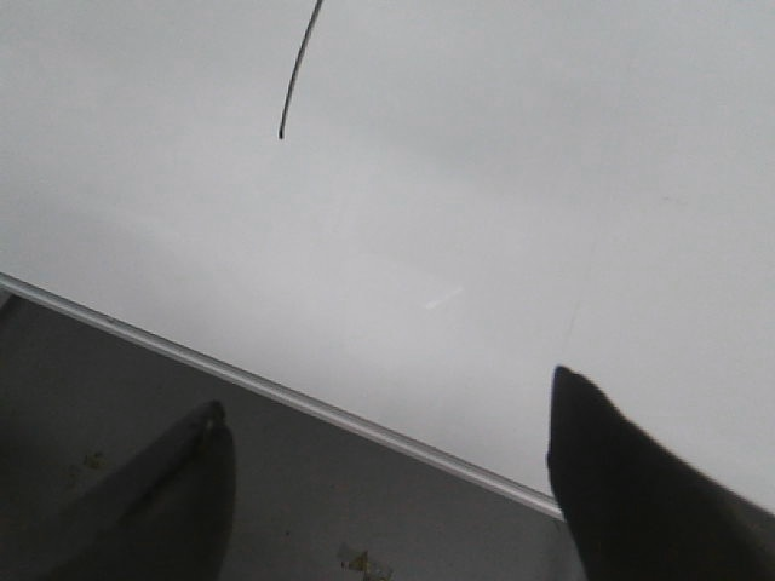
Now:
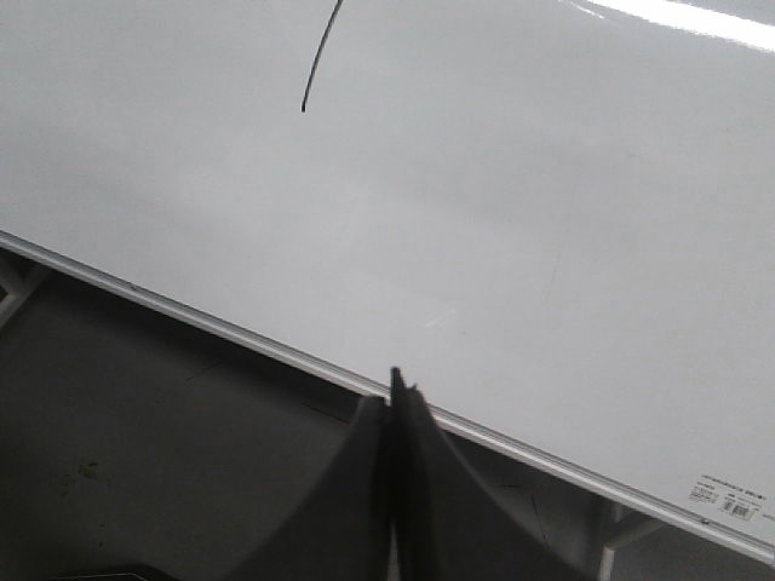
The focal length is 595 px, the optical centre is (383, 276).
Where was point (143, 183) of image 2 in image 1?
[109, 211]
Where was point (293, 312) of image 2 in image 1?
[284, 348]
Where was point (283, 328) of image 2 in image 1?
[275, 364]
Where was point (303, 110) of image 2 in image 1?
[280, 137]
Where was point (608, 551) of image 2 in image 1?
hidden
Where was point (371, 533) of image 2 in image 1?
on the gripper
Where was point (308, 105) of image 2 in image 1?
[286, 129]
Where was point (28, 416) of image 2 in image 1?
[30, 408]
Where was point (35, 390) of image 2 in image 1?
[35, 380]
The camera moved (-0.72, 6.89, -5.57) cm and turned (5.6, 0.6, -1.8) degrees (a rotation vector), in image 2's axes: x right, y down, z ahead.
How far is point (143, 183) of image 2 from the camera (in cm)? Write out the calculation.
Same point in image 1: (109, 211)
Lens distortion: small
With the camera's turn undone = (109, 211) rotated by (-5.6, -0.6, 1.8) degrees = (105, 261)
Parallax in y = 261 - 183 = 78 px
Pixels from centre = 261 - 276 = -15 px
Depth = (focal length * move down - pixels from centre * move ahead) / parallax = (595 * 6.89 - (-15) * (-5.57)) / 78 = (4099.55 - 83.55) / 78 = 4016 / 78 = 51.5 cm
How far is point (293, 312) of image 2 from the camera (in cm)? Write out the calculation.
Same point in image 1: (284, 348)
Lens distortion: small
With the camera's turn undone = (284, 348) rotated by (-5.6, -0.6, 1.8) degrees = (273, 405)
Parallax in y = 405 - 312 = 93 px
Pixels from centre = 405 - 276 = 129 px
Depth = (focal length * move down - pixels from centre * move ahead) / parallax = (595 * 6.89 - 129 * (-5.57)) / 93 = (4099.55 - (-718.53)) / 93 = 4818.08 / 93 = 51.8 cm
